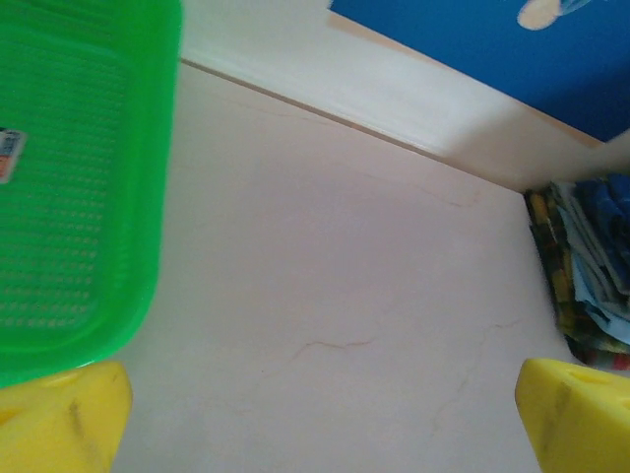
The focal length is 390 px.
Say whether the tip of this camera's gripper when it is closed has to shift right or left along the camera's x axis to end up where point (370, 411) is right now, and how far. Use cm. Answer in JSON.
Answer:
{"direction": "right", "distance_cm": 5.1}

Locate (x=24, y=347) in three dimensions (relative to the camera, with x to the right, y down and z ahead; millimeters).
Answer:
(-214, 82, 282)

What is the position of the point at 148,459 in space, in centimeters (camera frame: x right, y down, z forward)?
(-12.4, 16.6, 28.5)

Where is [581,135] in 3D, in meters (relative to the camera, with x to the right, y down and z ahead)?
(0.352, -0.133, 0.507)

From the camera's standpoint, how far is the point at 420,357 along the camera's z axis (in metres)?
0.42

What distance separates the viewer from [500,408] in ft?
1.41

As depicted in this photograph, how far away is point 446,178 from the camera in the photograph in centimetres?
55.2

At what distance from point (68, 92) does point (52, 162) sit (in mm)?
80

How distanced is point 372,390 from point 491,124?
367mm

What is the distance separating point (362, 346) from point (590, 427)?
0.33 meters

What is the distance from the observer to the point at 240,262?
37.9 cm

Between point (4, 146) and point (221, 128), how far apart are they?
19.8 centimetres

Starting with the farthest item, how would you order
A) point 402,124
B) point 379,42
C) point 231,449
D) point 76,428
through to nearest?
point 402,124, point 379,42, point 231,449, point 76,428

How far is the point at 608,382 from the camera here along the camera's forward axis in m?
0.08

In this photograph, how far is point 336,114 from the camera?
51.0 cm

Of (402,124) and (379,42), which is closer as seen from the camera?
(379,42)

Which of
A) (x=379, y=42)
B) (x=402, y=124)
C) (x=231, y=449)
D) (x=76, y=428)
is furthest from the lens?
(x=402, y=124)

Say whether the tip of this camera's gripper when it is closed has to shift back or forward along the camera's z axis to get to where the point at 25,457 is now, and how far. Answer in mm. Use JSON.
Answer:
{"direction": "back", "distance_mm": 30}

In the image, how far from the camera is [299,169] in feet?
1.49

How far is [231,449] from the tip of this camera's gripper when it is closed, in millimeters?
265

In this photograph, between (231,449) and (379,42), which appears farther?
(379,42)

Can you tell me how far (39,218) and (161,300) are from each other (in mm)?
119

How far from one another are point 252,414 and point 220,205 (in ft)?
0.65

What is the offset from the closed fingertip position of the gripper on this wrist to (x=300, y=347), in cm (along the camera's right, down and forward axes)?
(-1.6, 7.1, 27.4)

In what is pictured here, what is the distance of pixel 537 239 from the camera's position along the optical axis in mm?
569

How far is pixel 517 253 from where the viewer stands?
1.798 feet

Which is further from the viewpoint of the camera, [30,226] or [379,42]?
[379,42]
